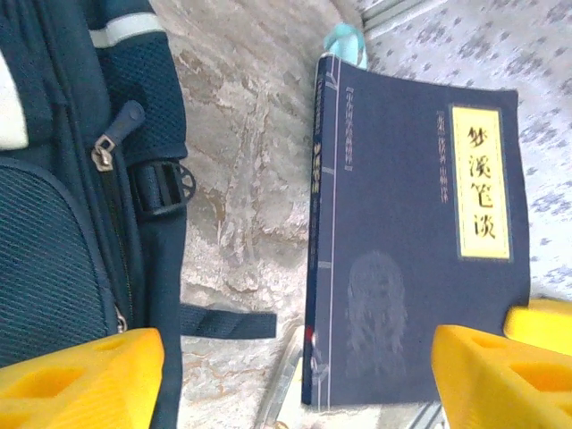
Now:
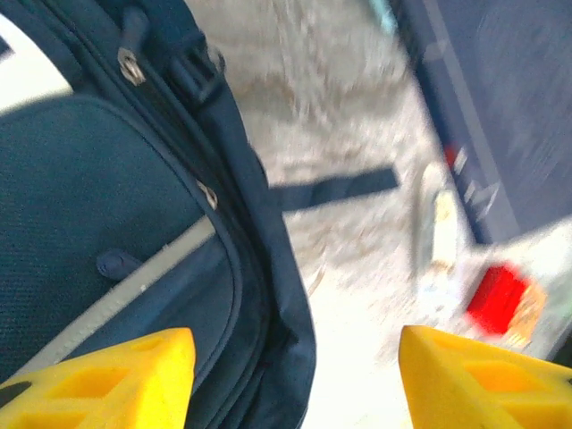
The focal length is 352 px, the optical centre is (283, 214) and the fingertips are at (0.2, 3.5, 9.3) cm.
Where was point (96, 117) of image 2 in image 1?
[43, 197]
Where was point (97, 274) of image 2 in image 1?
out of view
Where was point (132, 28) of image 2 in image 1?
[125, 120]
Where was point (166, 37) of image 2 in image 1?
[153, 140]
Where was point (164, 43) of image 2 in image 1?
[147, 145]
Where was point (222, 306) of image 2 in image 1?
out of view
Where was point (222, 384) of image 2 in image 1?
out of view
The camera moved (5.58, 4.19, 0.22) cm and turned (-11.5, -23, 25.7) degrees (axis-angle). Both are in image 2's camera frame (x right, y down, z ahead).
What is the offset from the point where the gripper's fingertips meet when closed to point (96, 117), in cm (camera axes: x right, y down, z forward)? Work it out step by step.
Same point in image 1: (43, 197)
Lens distortion: small
Without the rotation = (43, 197) rotated by (11.5, 23, -25.7) degrees = (208, 197)
Disparity in x = 208 - 96 = 112 px
Pixels from centre = 208 - 283 = -75 px
Depth = (focal length × move right - pixels from centre × move ahead) / disparity = (352 × 5.58 - (-75) × 0.22) / 112 = (1964.16 - (-16.5)) / 112 = 1980.66 / 112 = 17.7 cm
Right of the camera ≈ -9.6 cm
Down from the camera ≈ -4.9 cm
Offset = (right, down, depth) - fingertips = (-9.6, -4.9, 17.7) - (0.2, 3.5, 9.3) = (-9.8, -8.4, 8.4) cm
Would closing now pinch that exact spot? no
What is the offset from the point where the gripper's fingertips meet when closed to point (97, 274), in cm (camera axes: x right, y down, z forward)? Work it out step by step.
Same point in image 1: out of view, so can't triangulate
Depth ≈ 16.1 cm
Right of the camera = (x - centre x) × depth / focal length = (97 - 283) × 16.1 / 352 = -8.5 cm
Down from the camera = (y - centre y) × depth / focal length = (274 - 214) × 16.1 / 352 = 2.7 cm
Offset = (right, down, depth) - fingertips = (-8.5, 2.7, 16.1) - (0.2, 3.5, 9.3) = (-8.7, -0.8, 6.8) cm
Would closing now pinch that exact spot? no
